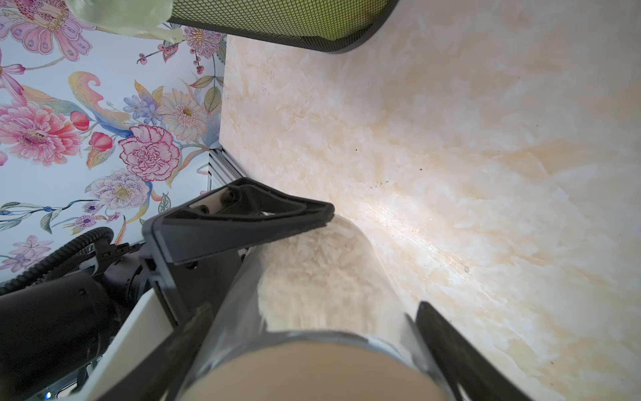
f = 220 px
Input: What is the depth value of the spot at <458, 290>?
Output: ~0.270 m
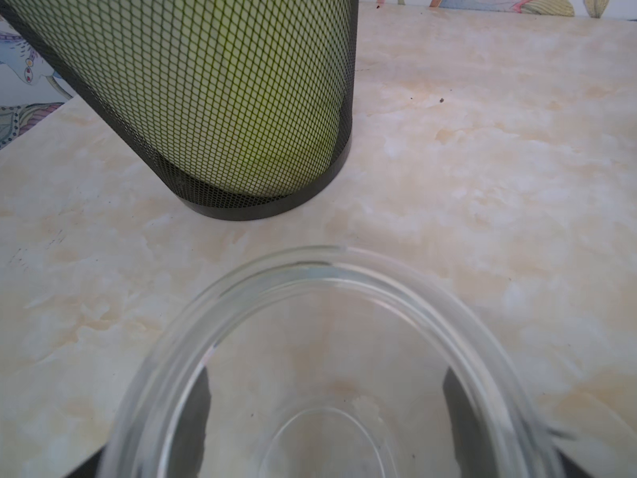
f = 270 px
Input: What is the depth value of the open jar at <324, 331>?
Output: ~0.174 m
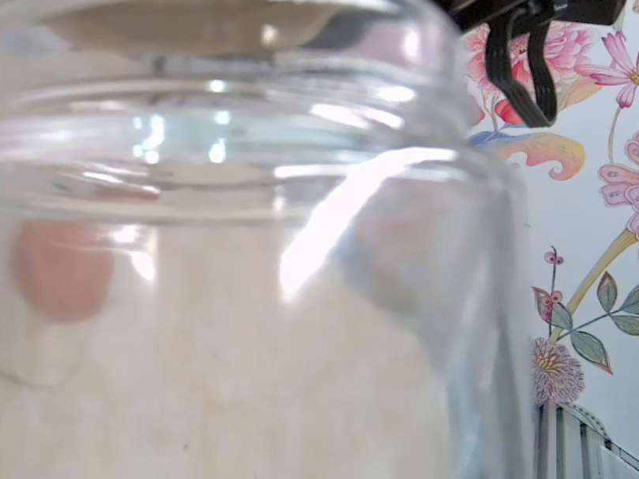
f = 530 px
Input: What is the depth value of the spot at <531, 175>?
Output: ~0.715 m
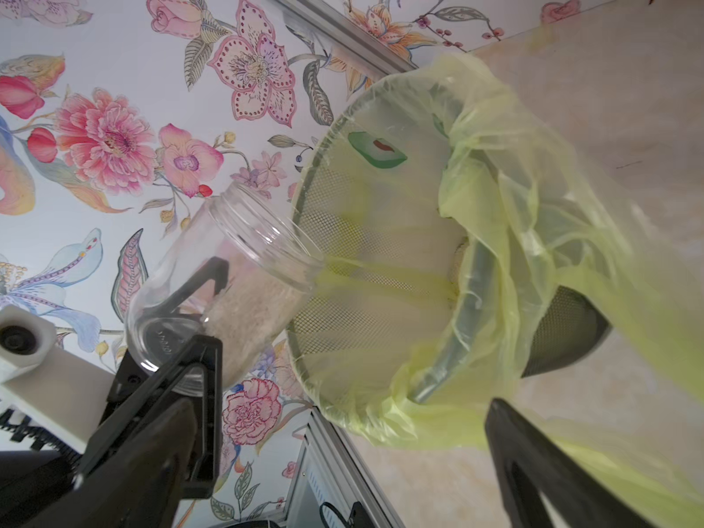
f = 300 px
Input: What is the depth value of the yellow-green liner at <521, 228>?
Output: ~0.129 m
